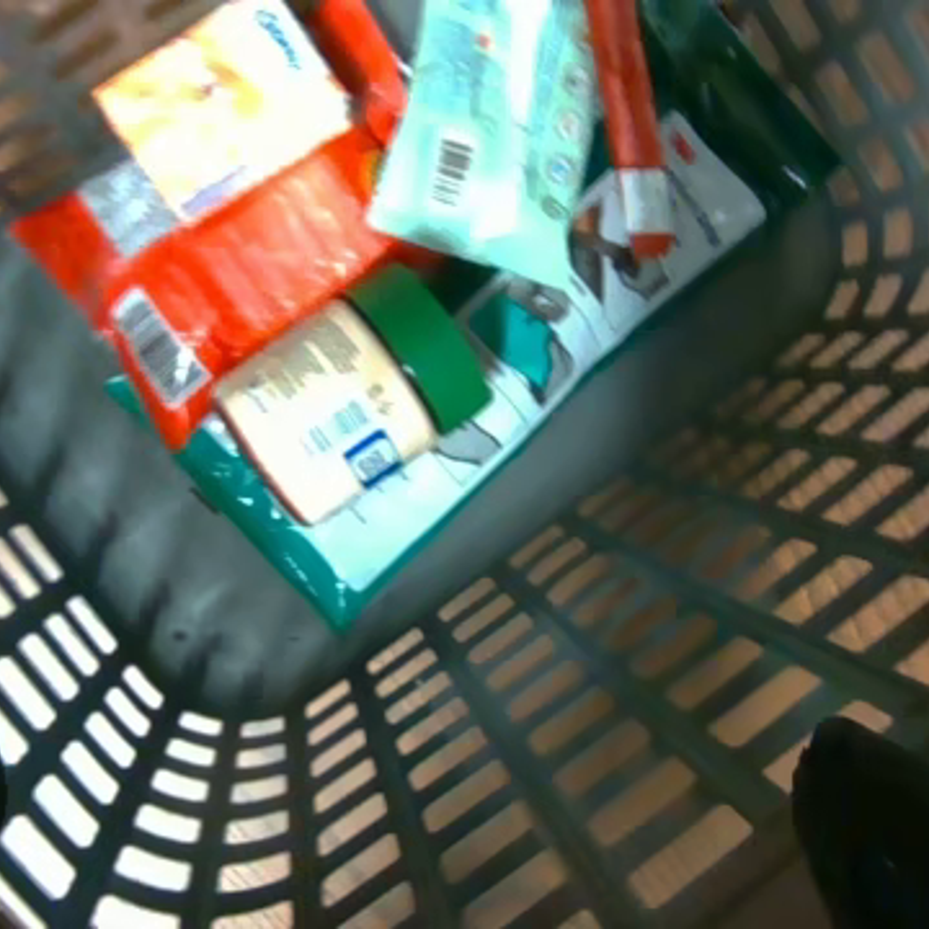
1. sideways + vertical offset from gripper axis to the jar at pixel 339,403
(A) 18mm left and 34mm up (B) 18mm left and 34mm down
(B)
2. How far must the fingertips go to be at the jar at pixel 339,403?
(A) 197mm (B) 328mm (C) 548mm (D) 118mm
(A)
